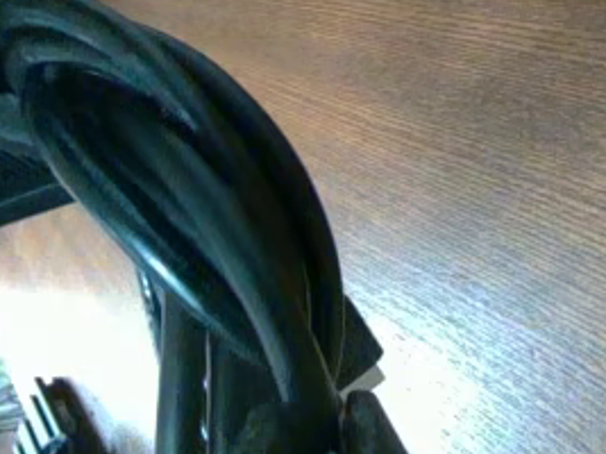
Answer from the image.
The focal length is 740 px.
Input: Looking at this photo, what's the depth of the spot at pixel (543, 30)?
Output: 25.0 centimeters
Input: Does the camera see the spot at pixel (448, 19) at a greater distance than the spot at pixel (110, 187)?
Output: Yep
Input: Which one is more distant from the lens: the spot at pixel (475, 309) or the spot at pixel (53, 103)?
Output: The spot at pixel (475, 309)
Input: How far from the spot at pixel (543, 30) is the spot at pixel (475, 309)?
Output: 10.1 centimeters
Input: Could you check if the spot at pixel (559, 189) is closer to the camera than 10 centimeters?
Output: Nope
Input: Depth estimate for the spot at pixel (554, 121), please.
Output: 24.2 centimeters
